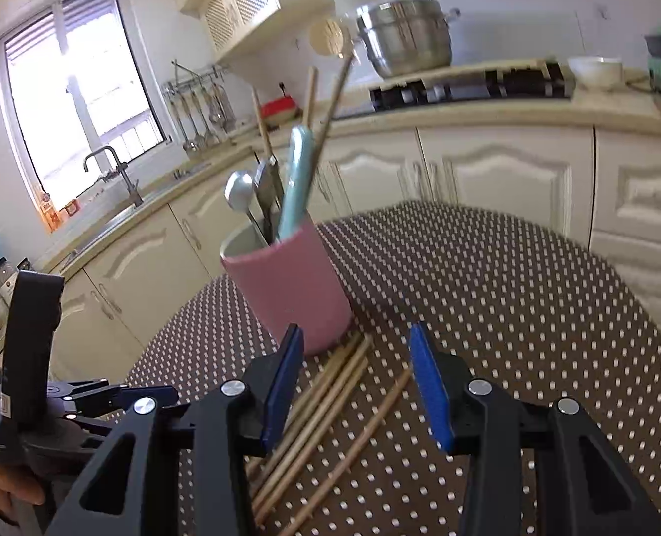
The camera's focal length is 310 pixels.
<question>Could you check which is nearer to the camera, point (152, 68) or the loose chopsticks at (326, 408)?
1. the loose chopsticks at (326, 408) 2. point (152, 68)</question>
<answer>1</answer>
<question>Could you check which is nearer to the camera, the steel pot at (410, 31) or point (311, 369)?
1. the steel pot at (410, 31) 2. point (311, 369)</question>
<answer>2</answer>
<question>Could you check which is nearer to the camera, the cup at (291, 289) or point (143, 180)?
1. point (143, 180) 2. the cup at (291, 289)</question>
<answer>2</answer>
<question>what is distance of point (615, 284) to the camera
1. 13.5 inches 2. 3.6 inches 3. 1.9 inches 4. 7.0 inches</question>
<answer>4</answer>
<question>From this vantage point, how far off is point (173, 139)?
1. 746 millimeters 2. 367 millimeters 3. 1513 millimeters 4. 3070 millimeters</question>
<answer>3</answer>
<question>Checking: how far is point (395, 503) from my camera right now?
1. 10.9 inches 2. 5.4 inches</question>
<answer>2</answer>
